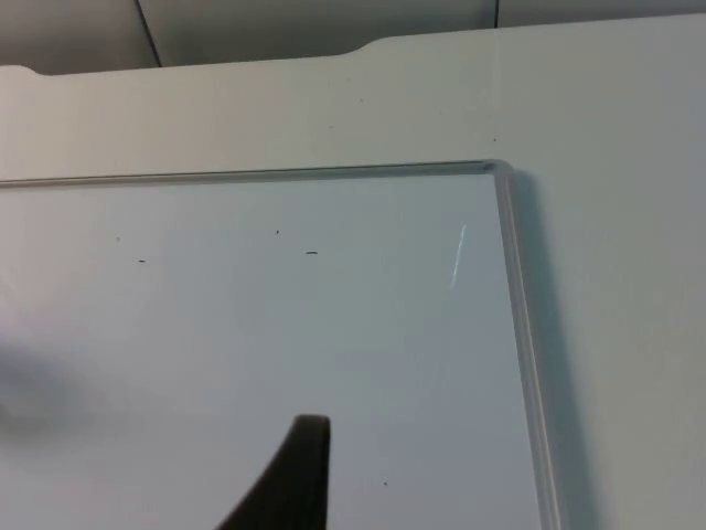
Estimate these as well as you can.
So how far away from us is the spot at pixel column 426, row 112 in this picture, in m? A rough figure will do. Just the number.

0.65

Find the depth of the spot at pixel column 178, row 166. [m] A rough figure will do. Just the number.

0.63

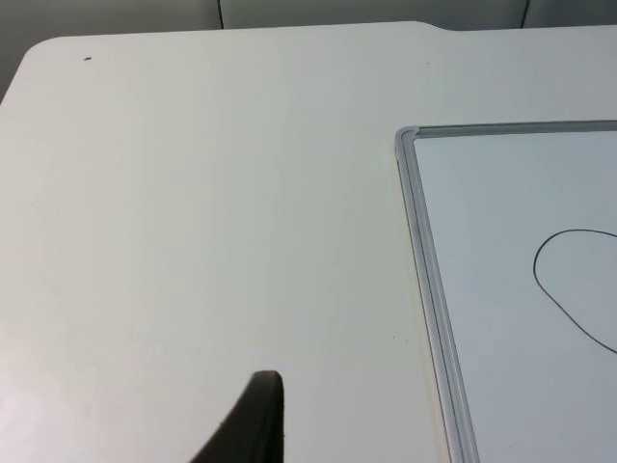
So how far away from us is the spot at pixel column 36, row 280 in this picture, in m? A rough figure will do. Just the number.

0.49

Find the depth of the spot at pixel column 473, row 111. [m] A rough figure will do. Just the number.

0.63

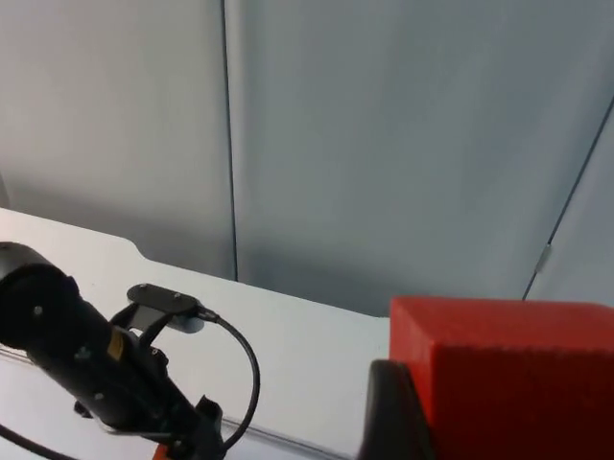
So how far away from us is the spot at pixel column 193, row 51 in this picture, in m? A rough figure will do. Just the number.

0.68

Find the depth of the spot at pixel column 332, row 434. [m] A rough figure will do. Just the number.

0.64

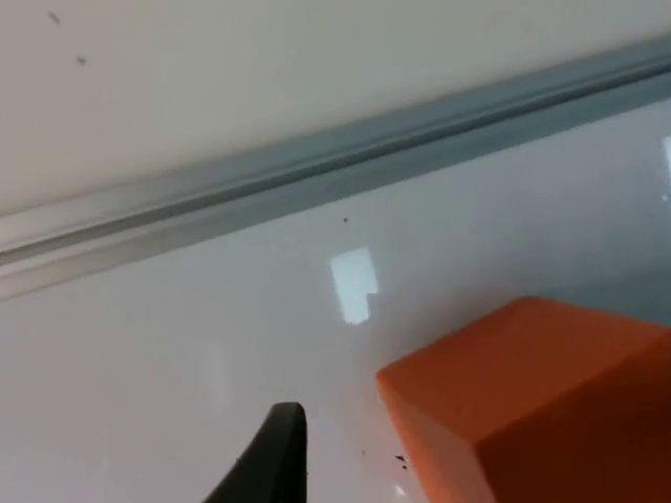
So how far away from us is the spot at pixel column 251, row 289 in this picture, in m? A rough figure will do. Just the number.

0.16

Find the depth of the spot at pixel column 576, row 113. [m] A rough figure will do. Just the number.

0.19

